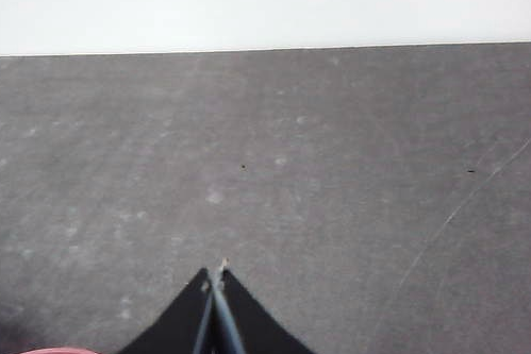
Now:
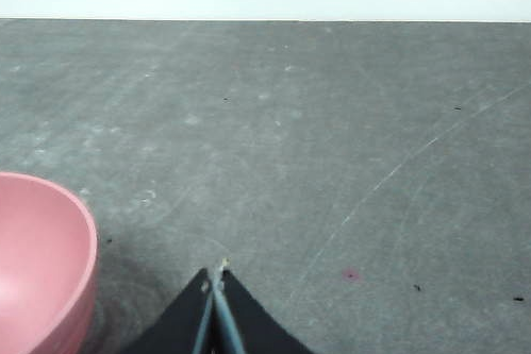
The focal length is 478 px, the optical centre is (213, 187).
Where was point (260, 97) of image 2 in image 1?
[276, 162]
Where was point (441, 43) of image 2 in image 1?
[449, 76]
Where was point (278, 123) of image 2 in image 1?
[298, 199]
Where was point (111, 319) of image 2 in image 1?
out of view
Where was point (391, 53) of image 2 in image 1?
[400, 94]
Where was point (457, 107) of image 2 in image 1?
[470, 170]
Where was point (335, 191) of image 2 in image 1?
[362, 291]
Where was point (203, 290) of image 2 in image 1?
on the gripper
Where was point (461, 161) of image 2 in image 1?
[479, 244]
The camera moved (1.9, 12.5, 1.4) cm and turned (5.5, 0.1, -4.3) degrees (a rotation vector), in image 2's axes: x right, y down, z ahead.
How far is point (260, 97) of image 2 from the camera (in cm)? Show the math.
Match in image 1: (276, 162)
Lens distortion: small
Corrected for the turn = (276, 162) rotated by (-5.5, -0.1, 4.3) degrees = (275, 213)
Parallax in y = 213 - 97 = 116 px
Pixels from centre = 213 - 187 = 26 px
Depth = (focal length × move down - pixels from centre × move ahead) / parallax = (478 × 12.5 - 26 × 1.4) / 116 = (5975 - 36.4) / 116 = 5938.6 / 116 = 51.2 cm
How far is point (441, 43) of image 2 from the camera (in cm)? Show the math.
Match in image 1: (449, 76)
Lens distortion: small
Corrected for the turn = (449, 76) rotated by (-5.5, -0.1, 4.3) degrees = (450, 141)
Parallax in y = 141 - 43 = 98 px
Pixels from centre = 141 - 187 = -46 px
Depth = (focal length × move down - pixels from centre × move ahead) / parallax = (478 × 12.5 - (-46) × 1.4) / 98 = (5975 - (-64.4)) / 98 = 6039.4 / 98 = 61.6 cm
